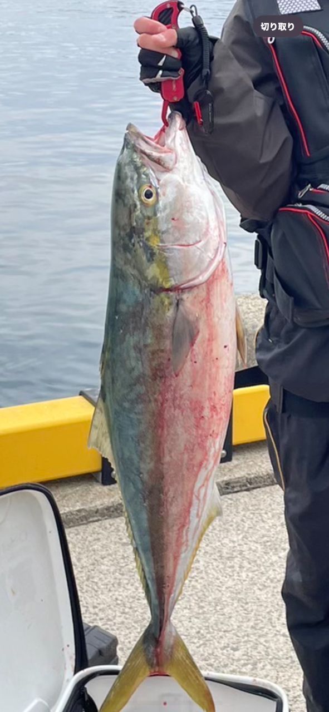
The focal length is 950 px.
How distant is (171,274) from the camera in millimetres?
1524

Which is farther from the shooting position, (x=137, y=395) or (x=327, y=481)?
(x=327, y=481)

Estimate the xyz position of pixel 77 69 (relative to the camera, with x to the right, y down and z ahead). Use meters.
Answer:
(-2.29, -7.57, 25.20)

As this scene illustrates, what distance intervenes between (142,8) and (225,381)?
2522 cm

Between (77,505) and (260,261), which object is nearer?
(260,261)

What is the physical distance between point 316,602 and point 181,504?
69 centimetres

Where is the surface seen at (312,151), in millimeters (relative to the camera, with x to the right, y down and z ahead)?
(302, -420, 1953)

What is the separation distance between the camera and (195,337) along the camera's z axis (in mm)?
1513

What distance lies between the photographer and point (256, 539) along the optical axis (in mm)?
3346

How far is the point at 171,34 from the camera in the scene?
1.58m

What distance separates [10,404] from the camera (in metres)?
9.32

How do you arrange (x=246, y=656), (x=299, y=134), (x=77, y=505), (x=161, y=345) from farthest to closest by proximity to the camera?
(x=77, y=505) → (x=246, y=656) → (x=299, y=134) → (x=161, y=345)

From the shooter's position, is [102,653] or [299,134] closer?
[299,134]

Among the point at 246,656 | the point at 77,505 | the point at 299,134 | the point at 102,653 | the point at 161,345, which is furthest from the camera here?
the point at 77,505

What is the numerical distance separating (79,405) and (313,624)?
162 cm

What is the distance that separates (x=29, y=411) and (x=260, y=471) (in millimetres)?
924

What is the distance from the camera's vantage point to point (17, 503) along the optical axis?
80.8 inches

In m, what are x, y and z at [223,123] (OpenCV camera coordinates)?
(0.11, -0.43, 1.77)

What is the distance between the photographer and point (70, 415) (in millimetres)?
3482

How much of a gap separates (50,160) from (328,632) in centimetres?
1659

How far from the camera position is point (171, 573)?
1.66 meters

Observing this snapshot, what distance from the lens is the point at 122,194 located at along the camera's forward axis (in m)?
1.56

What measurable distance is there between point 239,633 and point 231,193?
1436 mm
